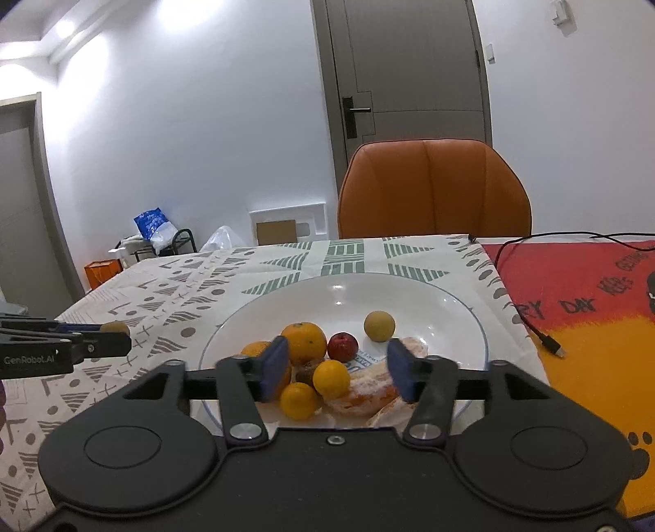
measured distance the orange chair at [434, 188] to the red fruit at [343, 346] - 59.8 centimetres
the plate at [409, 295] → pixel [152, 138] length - 208.3 centimetres
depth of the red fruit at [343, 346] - 22.9 centimetres
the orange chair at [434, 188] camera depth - 71.3 centimetres
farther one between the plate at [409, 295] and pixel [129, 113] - pixel [129, 113]
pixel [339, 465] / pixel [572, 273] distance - 42.1 centimetres
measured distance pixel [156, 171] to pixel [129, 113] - 52.0 centimetres
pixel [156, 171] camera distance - 173.0 centimetres
